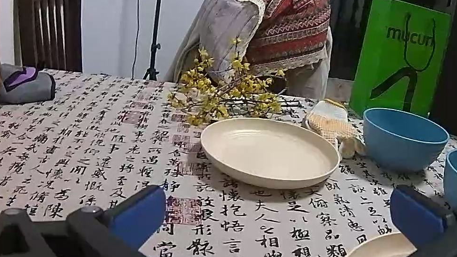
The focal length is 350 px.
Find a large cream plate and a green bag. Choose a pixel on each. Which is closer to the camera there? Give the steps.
Large cream plate: at (259, 152), depth ≈ 53.9 cm
Green bag: at (406, 37), depth ≈ 73.3 cm
Compare the depths: 53.9 < 73.3
Closer: large cream plate
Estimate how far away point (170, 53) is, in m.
1.911
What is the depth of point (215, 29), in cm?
117.3
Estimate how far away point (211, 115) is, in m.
0.628
